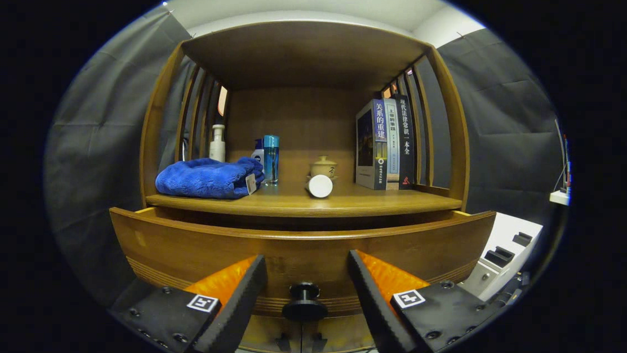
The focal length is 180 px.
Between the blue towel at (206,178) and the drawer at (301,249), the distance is 18.9 centimeters.
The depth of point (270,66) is 43.0 centimeters.
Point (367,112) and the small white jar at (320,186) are 29.8 centimeters apart.
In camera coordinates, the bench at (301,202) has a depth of 25.3 centimeters.
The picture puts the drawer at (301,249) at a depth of 14.8 centimeters.
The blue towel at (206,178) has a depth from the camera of 23.9 centimeters.
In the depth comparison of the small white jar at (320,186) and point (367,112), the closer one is the small white jar at (320,186).
